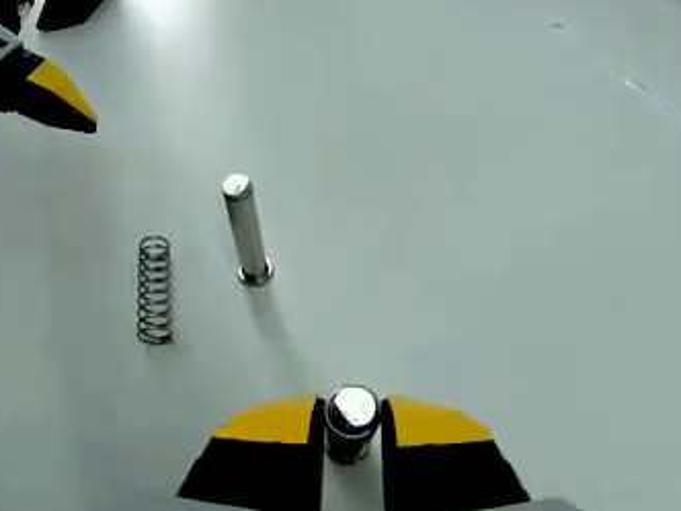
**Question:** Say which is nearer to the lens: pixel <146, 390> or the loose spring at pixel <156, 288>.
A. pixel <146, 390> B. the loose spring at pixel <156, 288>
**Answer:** A

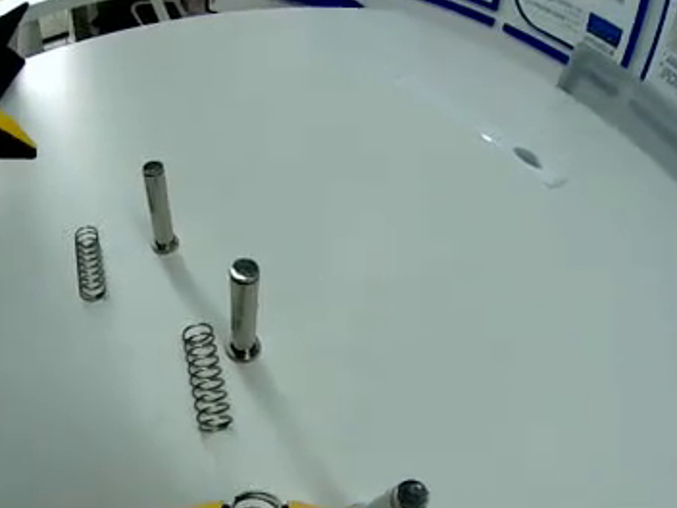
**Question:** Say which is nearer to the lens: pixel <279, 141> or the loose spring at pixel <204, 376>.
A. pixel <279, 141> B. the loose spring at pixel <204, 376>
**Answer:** B

